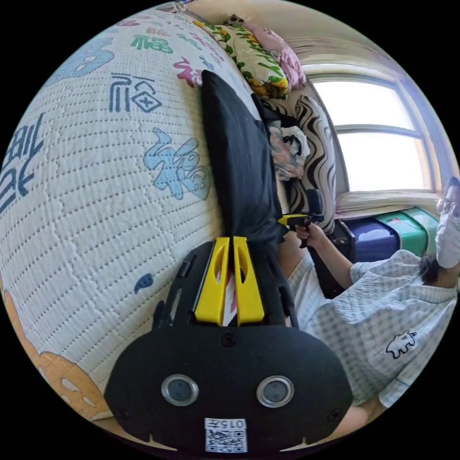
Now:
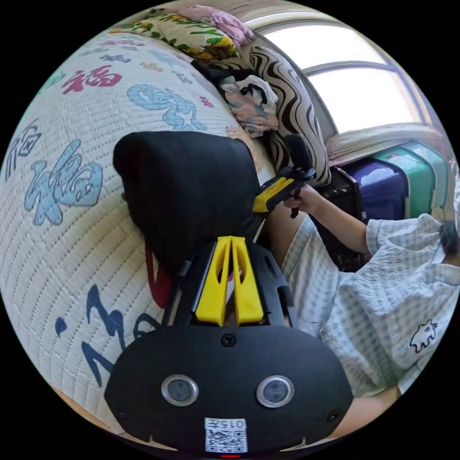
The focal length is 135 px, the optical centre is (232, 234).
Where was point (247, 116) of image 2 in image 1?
[281, 161]
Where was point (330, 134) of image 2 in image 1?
[342, 191]
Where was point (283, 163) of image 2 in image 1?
[298, 207]
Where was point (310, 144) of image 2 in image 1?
[324, 196]
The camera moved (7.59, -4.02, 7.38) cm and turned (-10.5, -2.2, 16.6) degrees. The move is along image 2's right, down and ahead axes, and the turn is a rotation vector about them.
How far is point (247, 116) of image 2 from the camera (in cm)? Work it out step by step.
Match in image 1: (281, 161)
Lens distortion: too large to triangulate
Estimated depth ≈ 38.4 cm
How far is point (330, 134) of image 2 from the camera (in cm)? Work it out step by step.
Match in image 1: (342, 191)
Lens distortion: too large to triangulate
Estimated depth ≈ 69.4 cm
